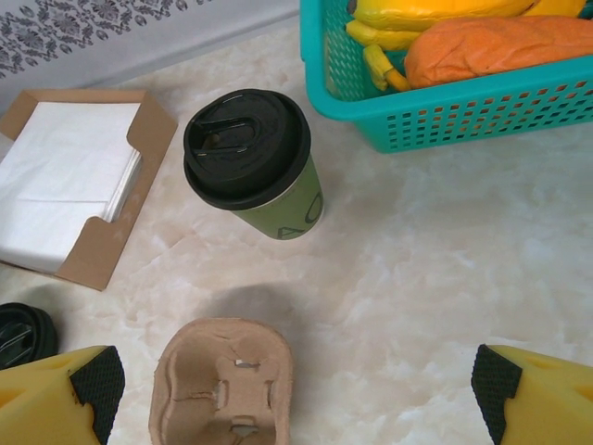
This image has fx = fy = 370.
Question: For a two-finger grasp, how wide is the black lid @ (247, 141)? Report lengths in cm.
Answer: 9

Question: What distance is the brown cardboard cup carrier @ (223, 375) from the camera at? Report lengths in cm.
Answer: 30

